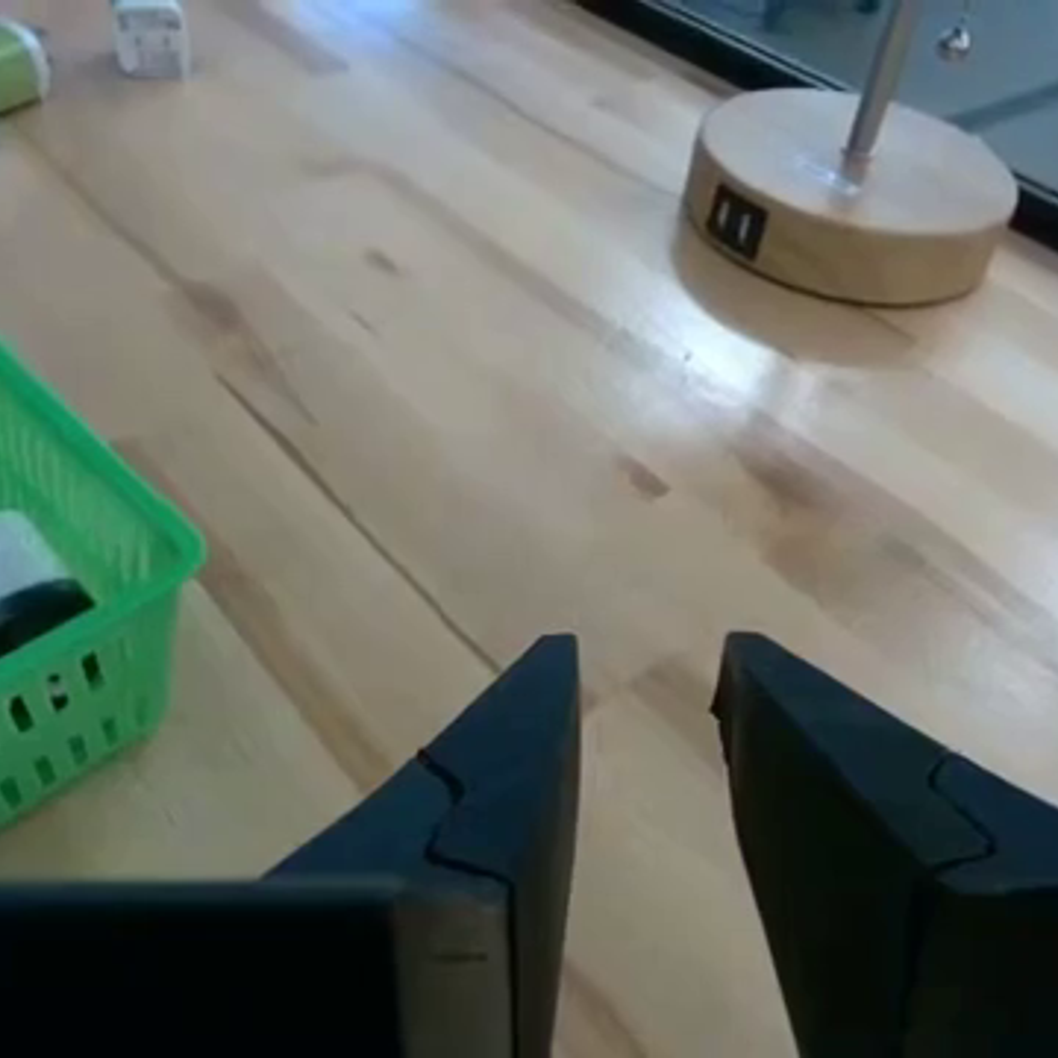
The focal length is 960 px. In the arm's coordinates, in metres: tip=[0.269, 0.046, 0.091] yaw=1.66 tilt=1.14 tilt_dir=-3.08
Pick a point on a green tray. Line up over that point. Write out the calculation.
Green tray: pixel (83, 545)
Going straight down, the gripper lands at: (593, 1008)
Gap right in the picture ~ -0.116 m
Gap up in the picture ~ 0.083 m
Picture right, in the arm's axes = (cos(yaw), sin(yaw)) = (cos(1.66), sin(1.66)) = (-0.089, 0.996)
Picture up, in the arm's axes = (-sin(yaw), cos(yaw)) = (-0.996, -0.089)
Move = gap right * picture right + gap up * picture up = -0.116 * (-0.089, 0.996) + 0.083 * (-0.996, -0.089) = (-0.072, -0.123) m
New position = tip + move = (0.269, 0.046) + (-0.072, -0.123) = (0.197, -0.077) m
Length of the move = sqrt((-0.072)**2 + (-0.123)**2) = 0.143 m
Already lined up (within 0.02 m)? 0.143 >= 0.02, so no
